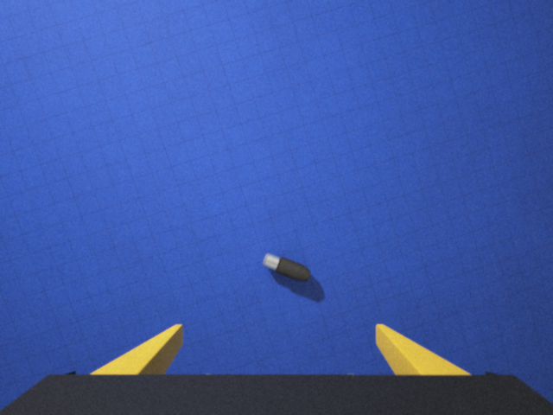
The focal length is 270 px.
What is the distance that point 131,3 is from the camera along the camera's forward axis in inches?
9.22

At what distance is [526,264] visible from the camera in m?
0.263

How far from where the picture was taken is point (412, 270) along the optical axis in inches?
10.15

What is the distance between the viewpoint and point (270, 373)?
0.843 feet

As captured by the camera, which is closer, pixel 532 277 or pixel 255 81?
pixel 255 81

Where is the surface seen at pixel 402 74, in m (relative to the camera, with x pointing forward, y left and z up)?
(0.248, -0.113, 0.119)

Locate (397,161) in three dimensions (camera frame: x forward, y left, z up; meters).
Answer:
(0.252, -0.110, 0.042)

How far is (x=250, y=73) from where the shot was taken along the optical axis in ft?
0.793

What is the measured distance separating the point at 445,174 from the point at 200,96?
233 millimetres

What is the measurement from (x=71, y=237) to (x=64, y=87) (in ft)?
0.423

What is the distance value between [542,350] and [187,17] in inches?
17.83

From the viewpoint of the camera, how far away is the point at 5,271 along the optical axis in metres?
0.241

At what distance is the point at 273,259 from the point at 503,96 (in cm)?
25.8

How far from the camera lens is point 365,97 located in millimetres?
247

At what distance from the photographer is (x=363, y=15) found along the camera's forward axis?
0.243 metres

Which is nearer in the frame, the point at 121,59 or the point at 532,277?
the point at 121,59
